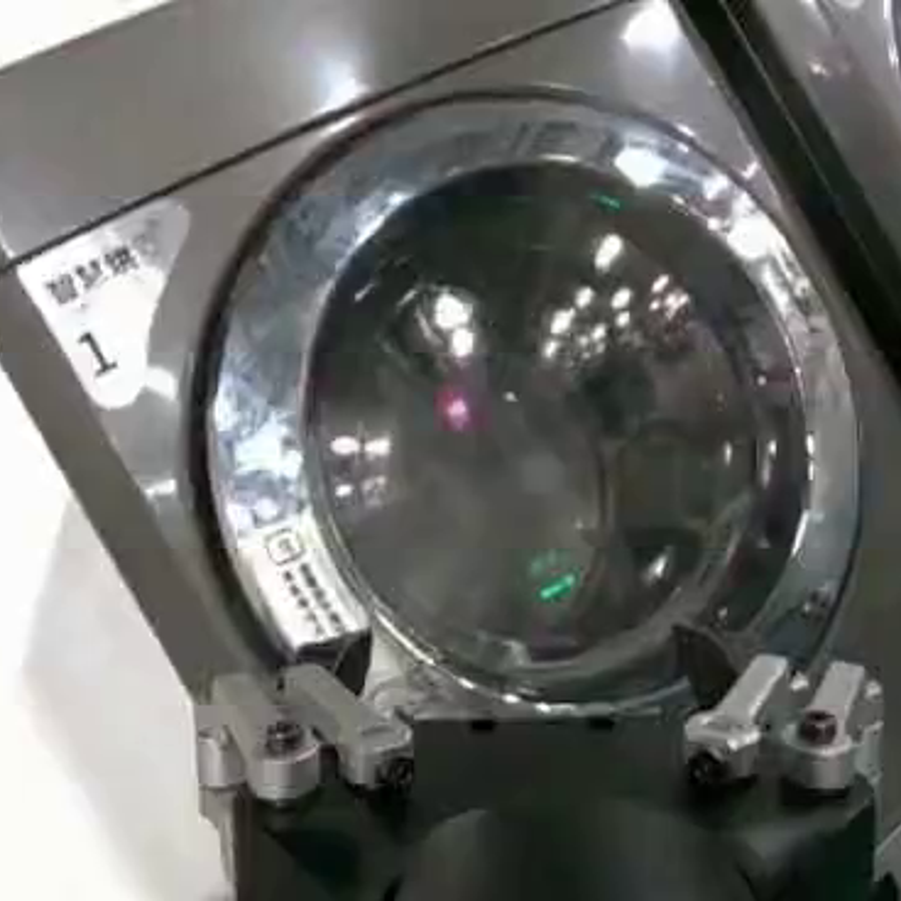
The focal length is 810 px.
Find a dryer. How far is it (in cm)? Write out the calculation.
Location: (380, 255)
Edge pixels: (174, 663), (833, 286)
Size in pixels = sqrt((833 - 174)^2 + (663 - 286)^2) = 759 px
Actual size: about 62.1 cm
Depth = focal length * actual size / size in pixels = 810 * 62.1 / 759 = 66.3 cm
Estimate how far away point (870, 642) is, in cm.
72.9
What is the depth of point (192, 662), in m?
0.567
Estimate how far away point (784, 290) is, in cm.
68.5
